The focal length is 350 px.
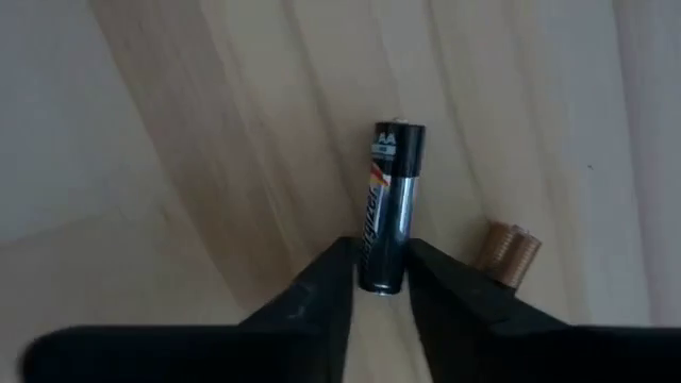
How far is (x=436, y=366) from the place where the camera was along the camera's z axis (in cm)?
8.4

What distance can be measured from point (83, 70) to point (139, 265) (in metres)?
0.055

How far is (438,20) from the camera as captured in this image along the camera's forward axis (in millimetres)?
96

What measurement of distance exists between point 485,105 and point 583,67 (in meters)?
0.032

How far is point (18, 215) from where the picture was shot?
94 millimetres

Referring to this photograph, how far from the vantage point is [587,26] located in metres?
0.100

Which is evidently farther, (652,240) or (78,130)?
(652,240)

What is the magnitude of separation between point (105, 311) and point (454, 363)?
9.8cm

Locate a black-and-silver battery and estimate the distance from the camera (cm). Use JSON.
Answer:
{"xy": [388, 207], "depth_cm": 9.1}

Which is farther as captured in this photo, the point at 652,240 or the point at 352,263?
the point at 652,240

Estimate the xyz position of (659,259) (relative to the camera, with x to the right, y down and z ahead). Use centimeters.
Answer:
(10.7, 2.2, 11.7)

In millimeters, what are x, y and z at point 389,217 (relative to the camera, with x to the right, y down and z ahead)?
(12, 6, 91)

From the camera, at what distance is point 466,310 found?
6.6cm

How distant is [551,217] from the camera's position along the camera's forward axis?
4.33 inches

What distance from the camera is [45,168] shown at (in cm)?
9.2

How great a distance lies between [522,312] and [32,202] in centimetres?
12.3

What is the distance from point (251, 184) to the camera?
0.324ft
